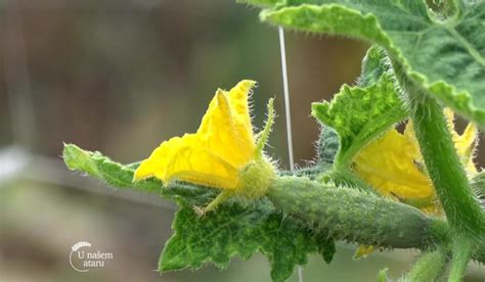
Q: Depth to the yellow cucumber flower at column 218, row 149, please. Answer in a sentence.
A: It's about 14.8in away.
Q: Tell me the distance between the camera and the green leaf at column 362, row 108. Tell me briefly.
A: Somewhere near 15.9in.
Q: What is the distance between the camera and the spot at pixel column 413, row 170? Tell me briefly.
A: Close to 16.0in.
